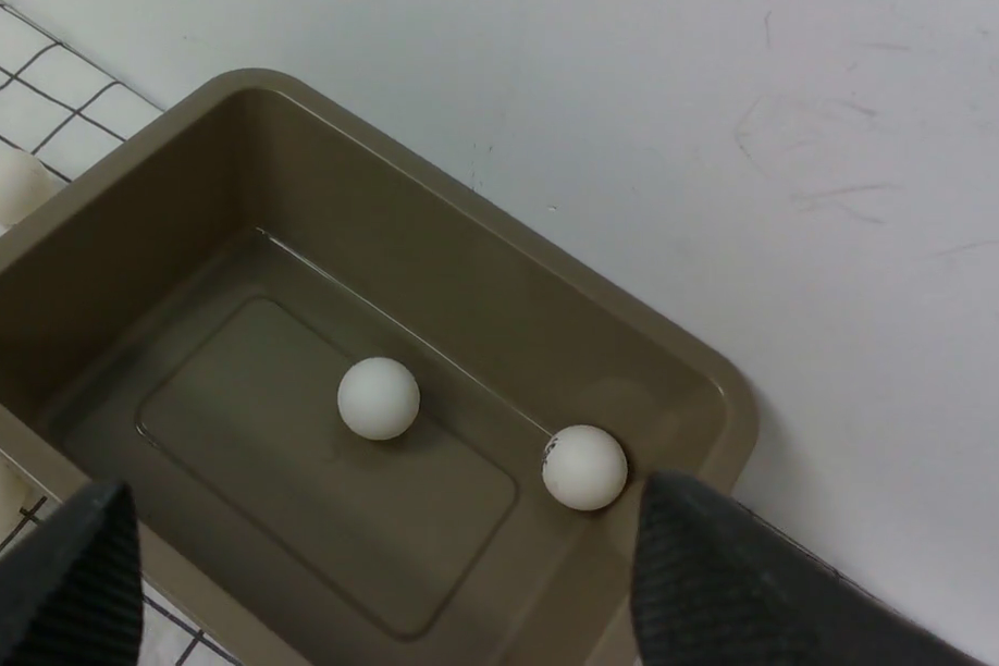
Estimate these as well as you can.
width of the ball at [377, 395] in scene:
0.04 metres
